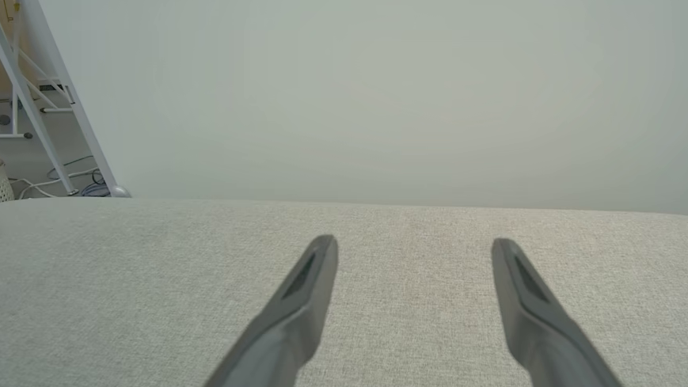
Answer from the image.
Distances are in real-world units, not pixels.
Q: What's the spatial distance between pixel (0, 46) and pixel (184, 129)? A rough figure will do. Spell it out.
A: Ninety-six centimetres.
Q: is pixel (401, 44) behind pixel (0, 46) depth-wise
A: No.
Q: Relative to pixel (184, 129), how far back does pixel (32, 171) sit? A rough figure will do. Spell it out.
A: One hundred centimetres.
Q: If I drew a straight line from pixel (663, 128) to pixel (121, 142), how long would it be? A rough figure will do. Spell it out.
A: Ninety-seven centimetres.
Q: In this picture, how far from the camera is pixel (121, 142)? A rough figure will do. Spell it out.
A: Eighty-three centimetres.
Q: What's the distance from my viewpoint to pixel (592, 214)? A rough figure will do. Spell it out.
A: Forty-three centimetres.
